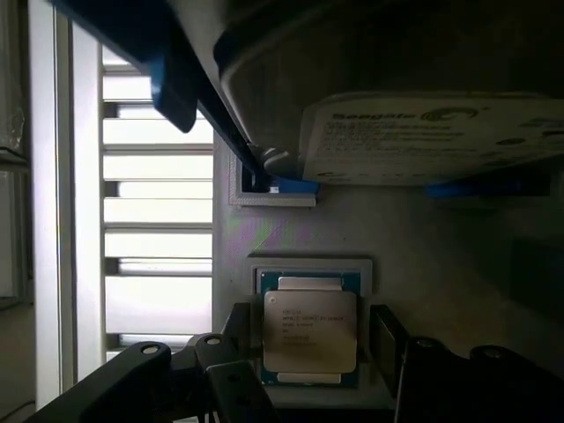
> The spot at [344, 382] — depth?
Close to 0.158 m.
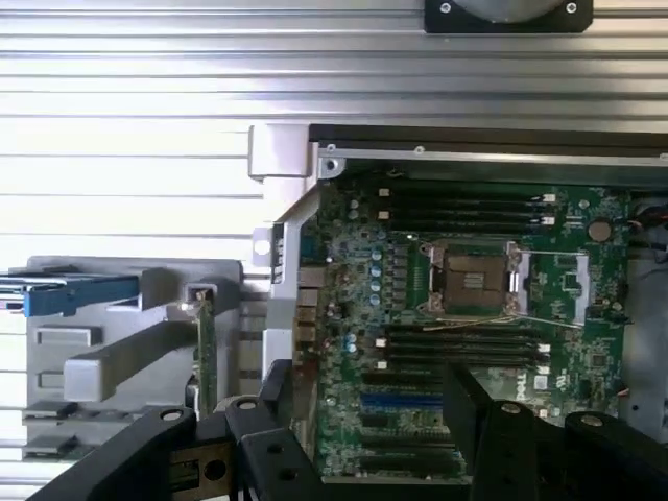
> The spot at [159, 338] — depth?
Close to 0.375 m.
